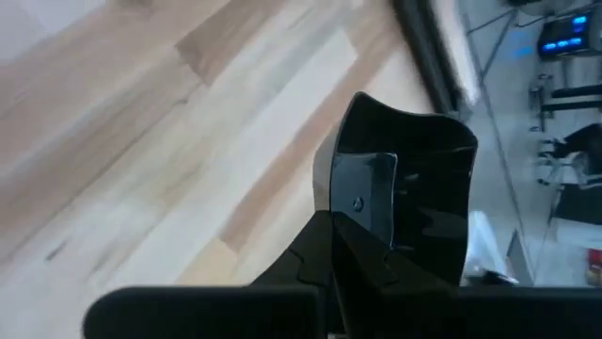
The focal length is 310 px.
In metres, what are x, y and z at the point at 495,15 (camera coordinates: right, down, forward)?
(1.885, -1.514, 2.944)

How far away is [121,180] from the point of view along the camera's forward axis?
0.709 ft

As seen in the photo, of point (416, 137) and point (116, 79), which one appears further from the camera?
point (116, 79)

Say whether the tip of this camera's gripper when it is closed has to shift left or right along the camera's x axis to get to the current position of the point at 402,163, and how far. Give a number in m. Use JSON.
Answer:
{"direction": "right", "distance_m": 0.040}

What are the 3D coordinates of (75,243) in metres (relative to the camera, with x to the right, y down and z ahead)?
(-0.150, 0.048, 0.201)

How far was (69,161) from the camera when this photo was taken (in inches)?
7.70

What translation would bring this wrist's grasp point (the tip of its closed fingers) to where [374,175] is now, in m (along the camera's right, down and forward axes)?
(0.025, -0.016, 0.041)

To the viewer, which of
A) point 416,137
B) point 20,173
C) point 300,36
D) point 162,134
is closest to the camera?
point 416,137

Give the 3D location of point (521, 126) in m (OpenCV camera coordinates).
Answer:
(2.706, -0.545, 3.723)

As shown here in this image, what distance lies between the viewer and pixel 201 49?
24.8 cm

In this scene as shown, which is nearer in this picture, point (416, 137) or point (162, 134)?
point (416, 137)

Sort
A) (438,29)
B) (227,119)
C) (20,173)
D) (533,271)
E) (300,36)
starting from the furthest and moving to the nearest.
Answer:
1. (533,271)
2. (438,29)
3. (300,36)
4. (227,119)
5. (20,173)

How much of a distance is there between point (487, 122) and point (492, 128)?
0.449ft

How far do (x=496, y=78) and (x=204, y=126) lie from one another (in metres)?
3.605

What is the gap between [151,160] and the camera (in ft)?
0.750

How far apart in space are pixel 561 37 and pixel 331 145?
5041 mm

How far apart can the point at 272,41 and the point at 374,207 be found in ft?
0.696

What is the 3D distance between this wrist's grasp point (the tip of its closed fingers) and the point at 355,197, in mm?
37

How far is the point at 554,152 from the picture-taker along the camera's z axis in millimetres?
4391

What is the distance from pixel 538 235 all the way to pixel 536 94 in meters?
2.143

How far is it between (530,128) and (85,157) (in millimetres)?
4931

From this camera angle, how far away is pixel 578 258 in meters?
4.794

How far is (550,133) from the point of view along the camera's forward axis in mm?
4314

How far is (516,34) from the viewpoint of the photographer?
11.111ft

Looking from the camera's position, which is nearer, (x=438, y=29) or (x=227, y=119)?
(x=227, y=119)

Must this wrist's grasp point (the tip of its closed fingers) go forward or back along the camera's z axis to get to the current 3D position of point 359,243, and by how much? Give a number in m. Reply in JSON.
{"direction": "back", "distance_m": 0.030}

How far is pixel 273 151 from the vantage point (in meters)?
0.301
